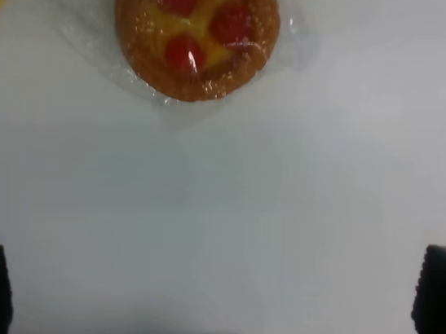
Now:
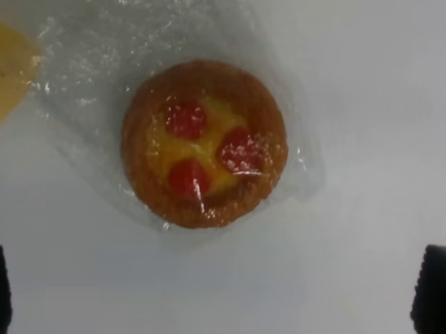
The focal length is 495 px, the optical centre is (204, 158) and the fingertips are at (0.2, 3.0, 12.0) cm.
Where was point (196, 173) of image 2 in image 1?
[191, 48]
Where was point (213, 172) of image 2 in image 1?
[207, 46]
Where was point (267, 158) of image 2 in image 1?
[259, 29]
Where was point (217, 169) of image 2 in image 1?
[211, 42]
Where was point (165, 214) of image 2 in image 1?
[164, 89]
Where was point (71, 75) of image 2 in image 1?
out of view
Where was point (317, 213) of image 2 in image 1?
[309, 81]
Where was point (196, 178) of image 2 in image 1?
[191, 53]
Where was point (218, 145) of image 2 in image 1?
[211, 18]
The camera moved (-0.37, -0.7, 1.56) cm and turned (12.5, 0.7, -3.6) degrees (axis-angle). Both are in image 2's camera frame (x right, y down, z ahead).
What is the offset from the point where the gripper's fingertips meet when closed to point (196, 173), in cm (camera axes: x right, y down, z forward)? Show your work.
In image 1: (191, 48)
Lens distortion: small
With the camera's turn undone = (191, 48) rotated by (-12.5, -0.7, 3.6) degrees = (189, 157)
Disparity in y = 157 − 173 = -16 px
Pixels from centre = 157 − 158 = -1 px
Depth = (focal length × move down − pixels from centre × move ahead) / disparity = (495 × (-0.7) − (-1) × 1.56) / (-16) = (-346.5 − (-1.56)) / (-16) = -344.94 / (-16) = 21.6 cm
Right of the camera = (x − centre x) × depth / focal length = (196 − 204) × 21.6 / 495 = -0.3 cm
Down from the camera = (y − centre y) × depth / focal length = (173 − 158) × 21.6 / 495 = 0.7 cm
Offset = (right, down, depth) − fingertips = (-0.3, 0.7, 21.6) − (0.2, 3.0, 12.0) = (-0.5, -2.3, 9.6) cm
Between the fingers? no
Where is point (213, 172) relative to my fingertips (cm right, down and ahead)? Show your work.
In image 1: (207, 46)
Lens distortion: small
With the camera's turn undone = (207, 46) rotated by (-12.5, -0.7, 3.6) degrees = (204, 156)
Disparity in y = 156 − 172 = -16 px
Pixels from centre = 156 − 158 = -2 px
Depth = (focal length × move down − pixels from centre × move ahead) / disparity = (495 × (-0.7) − (-2) × 1.56) / (-16) = (-346.5 − (-3.12)) / (-16) = -343.38 / (-16) = 21.5 cm
Right of the camera = (x − centre x) × depth / focal length = (213 − 204) × 21.5 / 495 = 0.4 cm
Down from the camera = (y − centre y) × depth / focal length = (172 − 158) × 21.5 / 495 = 0.6 cm
Offset = (right, down, depth) − fingertips = (0.4, 0.6, 21.5) − (0.2, 3.0, 12.0) = (0.2, -2.4, 9.5) cm
Between the fingers? no
